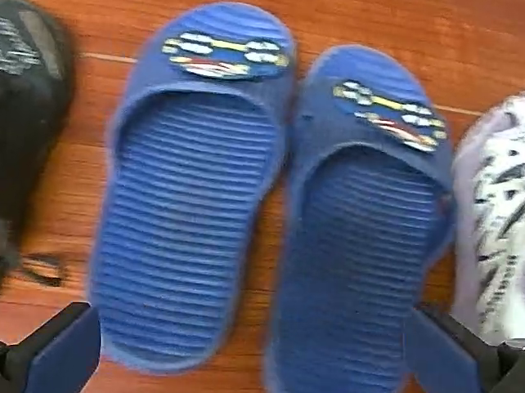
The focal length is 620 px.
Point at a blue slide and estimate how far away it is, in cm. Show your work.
Position in the image: (199, 127)
Edges: (110, 161), (259, 208)
Span in the image = sqrt((259 - 110)**2 + (208 - 161)**2) = 156 px
Actual span ~ 7.2 cm
Distance = focal length * actual span / span in the image = 620 * 7.2 / 156 = 28.6 cm
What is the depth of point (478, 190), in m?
0.304
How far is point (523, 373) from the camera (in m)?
0.089
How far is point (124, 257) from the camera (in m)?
0.263
